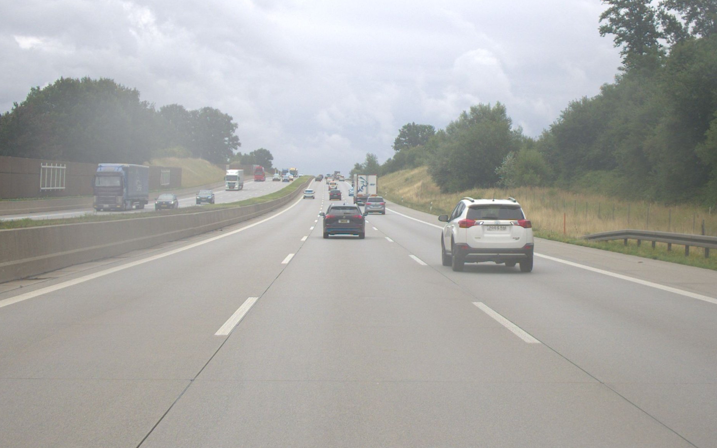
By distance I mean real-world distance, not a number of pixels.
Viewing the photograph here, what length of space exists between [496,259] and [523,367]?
15.4 metres

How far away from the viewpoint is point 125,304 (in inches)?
757

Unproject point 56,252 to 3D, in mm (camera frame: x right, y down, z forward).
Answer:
(-6519, 621, 28506)

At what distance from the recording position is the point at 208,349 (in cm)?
1370

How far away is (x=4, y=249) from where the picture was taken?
79.6ft

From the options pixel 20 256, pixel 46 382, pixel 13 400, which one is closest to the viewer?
pixel 13 400

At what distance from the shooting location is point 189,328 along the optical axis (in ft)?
52.1

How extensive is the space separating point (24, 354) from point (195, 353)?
1.70 metres

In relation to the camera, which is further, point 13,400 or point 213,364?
point 213,364

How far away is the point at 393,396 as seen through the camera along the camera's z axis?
10.5 metres

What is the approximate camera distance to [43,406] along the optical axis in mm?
9822

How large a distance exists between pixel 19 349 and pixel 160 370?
2.27m

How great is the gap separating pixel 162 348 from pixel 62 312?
177 inches

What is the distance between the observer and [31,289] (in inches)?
870

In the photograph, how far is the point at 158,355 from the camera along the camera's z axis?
1305 centimetres

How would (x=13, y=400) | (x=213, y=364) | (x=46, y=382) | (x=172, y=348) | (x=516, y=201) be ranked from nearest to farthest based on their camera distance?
(x=13, y=400) → (x=46, y=382) → (x=213, y=364) → (x=172, y=348) → (x=516, y=201)

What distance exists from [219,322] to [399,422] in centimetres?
752

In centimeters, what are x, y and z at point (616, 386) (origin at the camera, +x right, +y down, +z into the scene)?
(218, 136, 1113)

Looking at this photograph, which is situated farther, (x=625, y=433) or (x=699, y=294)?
(x=699, y=294)

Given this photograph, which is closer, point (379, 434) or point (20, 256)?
point (379, 434)

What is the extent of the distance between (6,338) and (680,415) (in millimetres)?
8064

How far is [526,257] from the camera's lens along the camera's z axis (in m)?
27.5

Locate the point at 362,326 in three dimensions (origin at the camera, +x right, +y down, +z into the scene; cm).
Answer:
(5, 126, 1631)
